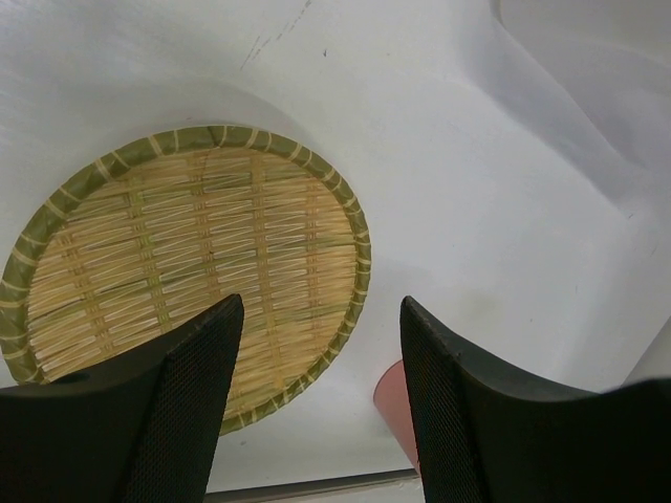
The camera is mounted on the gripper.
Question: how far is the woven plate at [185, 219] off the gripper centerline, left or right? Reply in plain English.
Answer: It comes to 6.3 cm left.

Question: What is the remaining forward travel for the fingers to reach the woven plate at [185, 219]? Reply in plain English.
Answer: 4.8 cm.

